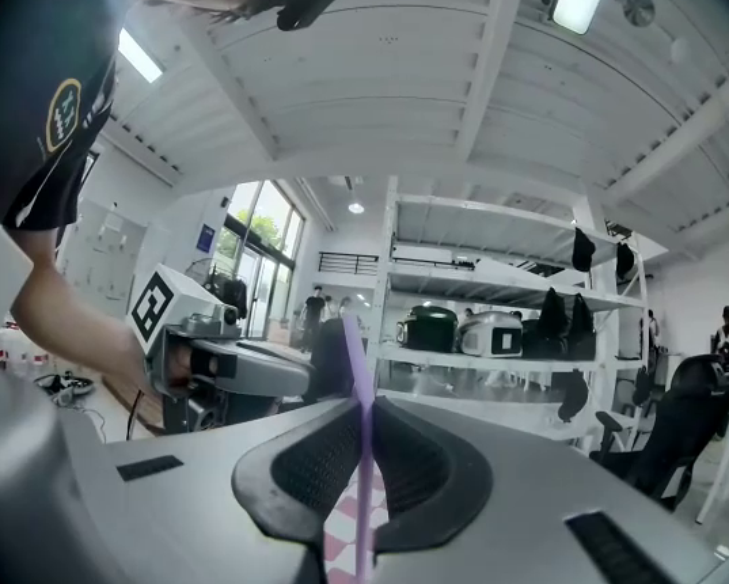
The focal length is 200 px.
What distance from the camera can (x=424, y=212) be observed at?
114.6 centimetres

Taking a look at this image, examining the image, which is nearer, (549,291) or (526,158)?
(549,291)

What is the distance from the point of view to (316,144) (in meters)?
1.84

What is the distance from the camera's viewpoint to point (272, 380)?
0.503 ft

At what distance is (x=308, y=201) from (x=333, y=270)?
2.35 meters

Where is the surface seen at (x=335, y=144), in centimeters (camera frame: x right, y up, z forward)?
(-29.8, 147.6, 181.3)

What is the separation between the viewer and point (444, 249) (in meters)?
1.59

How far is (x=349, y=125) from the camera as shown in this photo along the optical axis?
5.244 ft

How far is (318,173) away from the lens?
6.297 ft

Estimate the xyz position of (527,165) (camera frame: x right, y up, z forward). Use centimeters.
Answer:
(158.3, 126.7, 150.2)

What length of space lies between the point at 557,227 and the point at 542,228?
0.09m

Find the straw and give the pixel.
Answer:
(352, 349)

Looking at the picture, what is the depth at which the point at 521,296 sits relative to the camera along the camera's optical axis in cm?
118.1

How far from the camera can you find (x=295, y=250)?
639.3 cm

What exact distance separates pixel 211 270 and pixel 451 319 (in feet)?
12.88

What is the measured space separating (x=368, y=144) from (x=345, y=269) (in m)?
5.14

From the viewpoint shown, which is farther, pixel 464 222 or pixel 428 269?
pixel 464 222

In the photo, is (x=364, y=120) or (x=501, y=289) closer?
(x=501, y=289)
